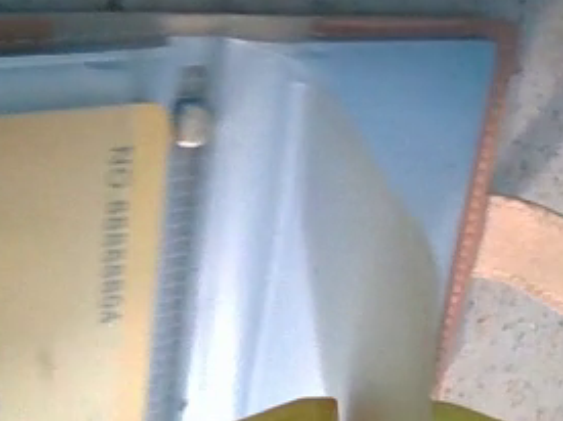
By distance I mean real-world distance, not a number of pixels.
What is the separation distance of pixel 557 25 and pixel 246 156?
101 millimetres

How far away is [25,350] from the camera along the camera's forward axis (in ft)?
0.335

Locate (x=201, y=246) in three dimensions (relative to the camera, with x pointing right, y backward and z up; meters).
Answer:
(-0.011, -0.117, -0.005)

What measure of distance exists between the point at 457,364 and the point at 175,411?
0.103m

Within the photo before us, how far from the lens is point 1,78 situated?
8.6 centimetres

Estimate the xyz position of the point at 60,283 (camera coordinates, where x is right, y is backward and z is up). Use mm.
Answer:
(-27, -102, -9)

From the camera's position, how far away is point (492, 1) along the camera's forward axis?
159 mm

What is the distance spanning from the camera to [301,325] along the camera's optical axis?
5.40 inches

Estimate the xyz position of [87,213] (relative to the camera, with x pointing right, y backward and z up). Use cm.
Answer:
(-2.3, -10.0, 0.0)

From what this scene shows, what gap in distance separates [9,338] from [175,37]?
0.043 m

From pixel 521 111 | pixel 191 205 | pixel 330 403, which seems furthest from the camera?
pixel 521 111

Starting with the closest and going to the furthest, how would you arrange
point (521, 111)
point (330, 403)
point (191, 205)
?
point (330, 403) < point (191, 205) < point (521, 111)

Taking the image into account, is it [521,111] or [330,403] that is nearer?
[330,403]

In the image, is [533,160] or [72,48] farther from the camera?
[533,160]

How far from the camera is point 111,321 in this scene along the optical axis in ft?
0.360

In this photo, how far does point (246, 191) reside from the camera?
0.392 feet

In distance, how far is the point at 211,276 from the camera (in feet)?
0.396

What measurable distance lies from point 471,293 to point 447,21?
0.251 ft

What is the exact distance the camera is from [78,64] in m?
0.092

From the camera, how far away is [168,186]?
0.110 m

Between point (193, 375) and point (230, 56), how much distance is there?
49mm

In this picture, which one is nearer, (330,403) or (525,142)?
(330,403)

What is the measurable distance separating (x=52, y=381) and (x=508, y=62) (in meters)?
0.116
